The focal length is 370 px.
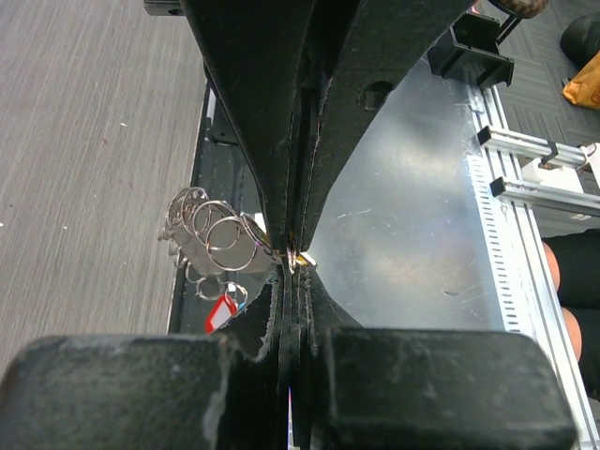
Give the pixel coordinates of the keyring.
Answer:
(214, 233)

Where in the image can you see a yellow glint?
[307, 258]

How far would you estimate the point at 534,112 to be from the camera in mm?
2300

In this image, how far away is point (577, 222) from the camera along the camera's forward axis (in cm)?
84.3

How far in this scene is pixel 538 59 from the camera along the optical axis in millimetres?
2602

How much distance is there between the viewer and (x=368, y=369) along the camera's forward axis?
3.3cm

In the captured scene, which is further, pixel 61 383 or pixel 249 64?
pixel 249 64

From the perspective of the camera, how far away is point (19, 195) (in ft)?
1.344

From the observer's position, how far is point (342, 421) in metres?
0.033

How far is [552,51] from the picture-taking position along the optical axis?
8.910ft

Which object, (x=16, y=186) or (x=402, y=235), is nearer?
(x=16, y=186)

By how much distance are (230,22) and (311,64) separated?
2.4cm

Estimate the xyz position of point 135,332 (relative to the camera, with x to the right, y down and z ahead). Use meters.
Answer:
(-0.178, 0.113, 0.393)

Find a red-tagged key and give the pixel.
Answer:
(222, 314)

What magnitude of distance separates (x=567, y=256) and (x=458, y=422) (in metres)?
0.882

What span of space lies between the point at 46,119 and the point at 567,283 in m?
0.925

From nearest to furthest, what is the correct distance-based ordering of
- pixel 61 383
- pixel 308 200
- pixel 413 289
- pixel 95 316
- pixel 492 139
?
pixel 61 383, pixel 308 200, pixel 95 316, pixel 413 289, pixel 492 139

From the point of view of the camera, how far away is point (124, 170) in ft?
1.510

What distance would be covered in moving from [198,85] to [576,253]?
78.5cm

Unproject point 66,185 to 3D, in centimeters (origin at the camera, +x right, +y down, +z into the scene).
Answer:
(-27.7, -4.9, 43.0)
